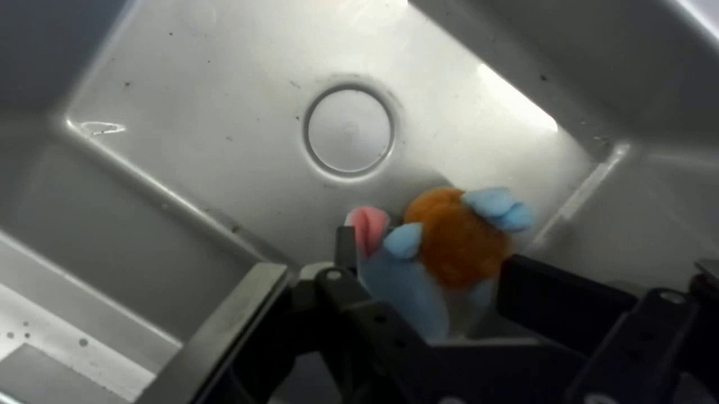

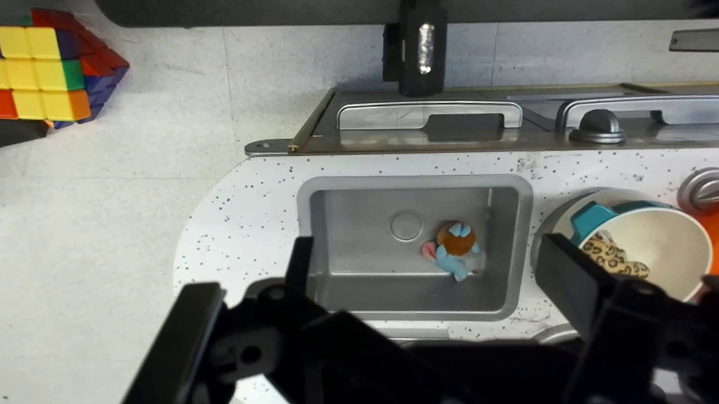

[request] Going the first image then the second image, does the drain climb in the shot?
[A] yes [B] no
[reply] B
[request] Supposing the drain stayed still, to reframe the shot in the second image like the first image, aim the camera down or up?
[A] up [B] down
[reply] B
